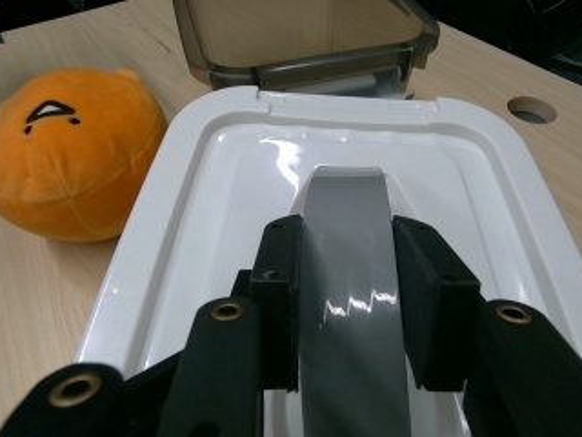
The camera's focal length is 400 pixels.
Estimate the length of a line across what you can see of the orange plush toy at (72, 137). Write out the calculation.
Real size ≈ 12.1 cm
Endpoints: (31, 232), (101, 71)
Size in pixels = √((101 - 31)² + (232 - 71)²) = 176 px
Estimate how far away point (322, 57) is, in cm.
23.2
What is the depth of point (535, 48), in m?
1.753
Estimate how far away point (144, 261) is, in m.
0.141
